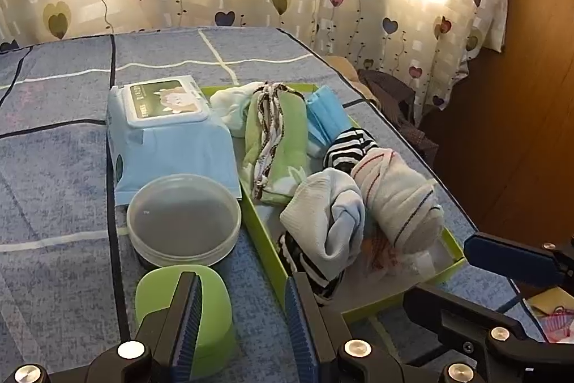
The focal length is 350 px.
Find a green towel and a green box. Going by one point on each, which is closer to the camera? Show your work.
Green towel: at (275, 158), depth ≈ 28.2 cm
Green box: at (354, 311), depth ≈ 20.3 cm
Depths: 20.3 < 28.2
Answer: green box
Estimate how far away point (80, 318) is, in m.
0.206
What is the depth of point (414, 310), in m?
0.127
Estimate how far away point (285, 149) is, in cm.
28.9
